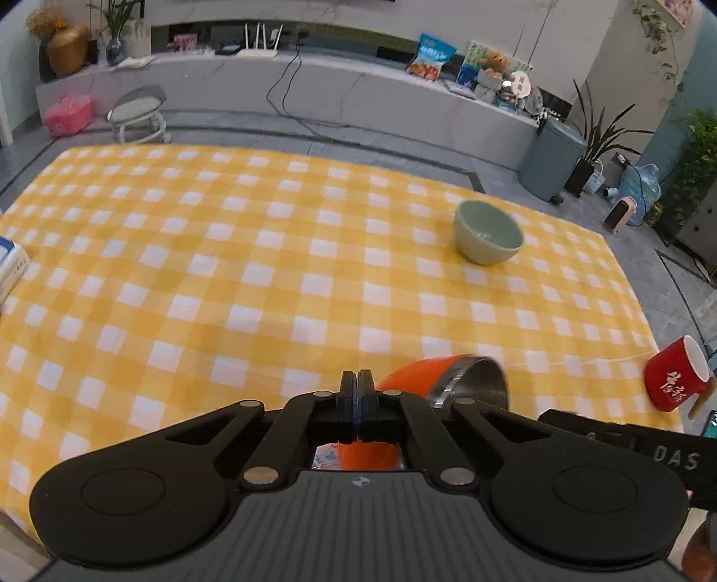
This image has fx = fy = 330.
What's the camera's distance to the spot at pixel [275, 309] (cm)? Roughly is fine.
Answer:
31
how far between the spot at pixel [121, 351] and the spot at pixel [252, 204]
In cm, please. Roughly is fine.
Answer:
24
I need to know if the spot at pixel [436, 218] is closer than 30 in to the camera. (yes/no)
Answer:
Yes
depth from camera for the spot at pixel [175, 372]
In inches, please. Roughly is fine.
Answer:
10
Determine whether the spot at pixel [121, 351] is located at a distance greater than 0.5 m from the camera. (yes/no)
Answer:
No
